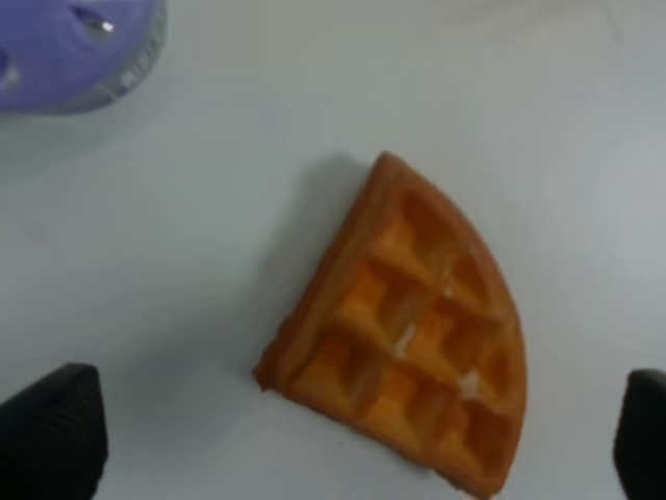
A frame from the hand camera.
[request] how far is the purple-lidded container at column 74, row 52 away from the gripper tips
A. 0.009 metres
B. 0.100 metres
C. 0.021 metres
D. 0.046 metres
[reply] B.
